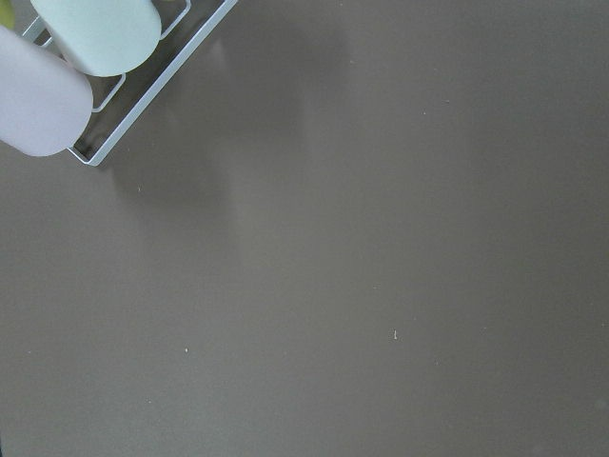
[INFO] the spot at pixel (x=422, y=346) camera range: 378 millimeters
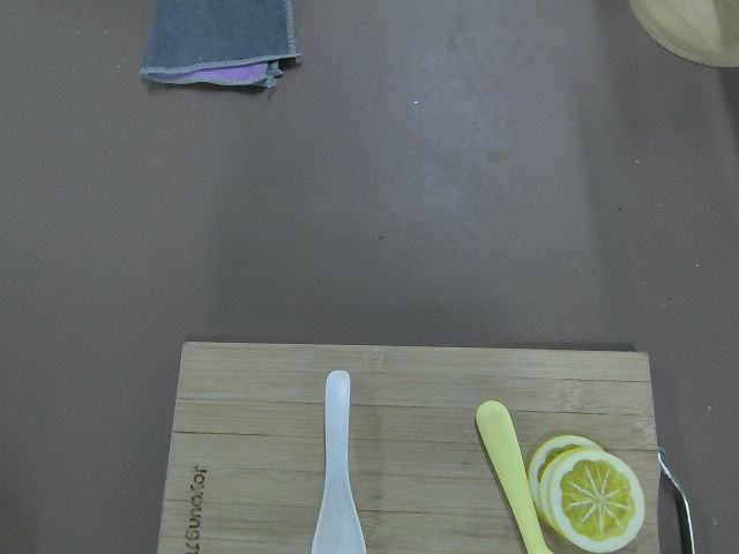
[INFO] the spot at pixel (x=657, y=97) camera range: 434 millimeters
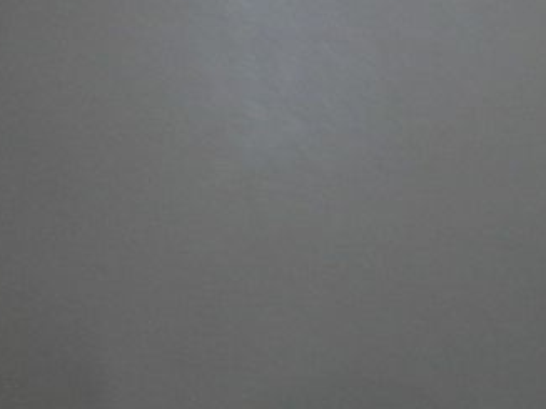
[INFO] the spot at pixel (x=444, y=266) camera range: 366 millimeters
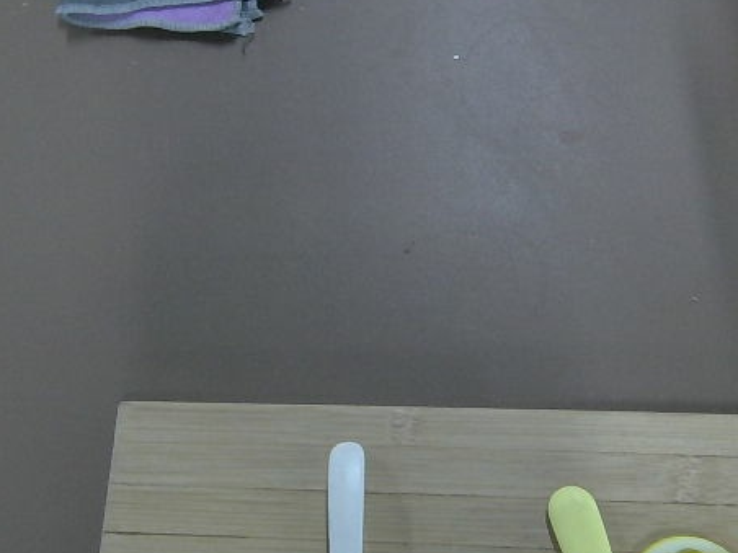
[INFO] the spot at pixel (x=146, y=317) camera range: 406 millimeters
